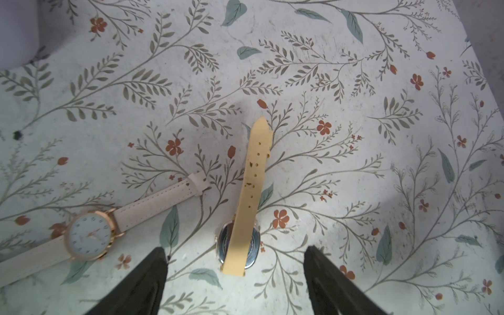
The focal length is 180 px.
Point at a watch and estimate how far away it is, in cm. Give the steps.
Position in the image: (92, 232)
Edges: (93, 210), (109, 247)
Apparent size = sqrt((109 - 93)**2 + (247 - 210)**2) = 40 px
Actual size ~ 2.7 cm
Depth = focal length * actual size / apparent size = 180 * 2.7 / 40 = 12.2 cm
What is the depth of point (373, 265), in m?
0.15
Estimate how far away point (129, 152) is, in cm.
13.0
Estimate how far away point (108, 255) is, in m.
0.12
